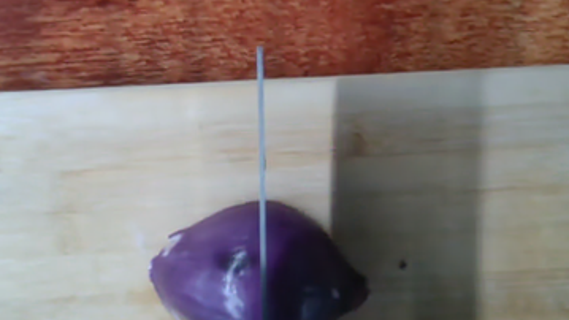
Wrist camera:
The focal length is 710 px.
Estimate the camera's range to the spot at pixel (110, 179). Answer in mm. 338 millimetres
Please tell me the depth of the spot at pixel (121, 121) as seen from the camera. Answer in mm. 338 millimetres
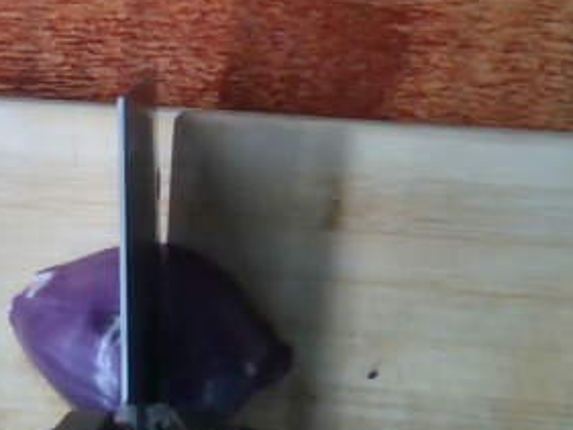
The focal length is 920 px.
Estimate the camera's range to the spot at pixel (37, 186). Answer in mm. 330 millimetres
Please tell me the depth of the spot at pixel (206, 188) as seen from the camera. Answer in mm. 335 millimetres
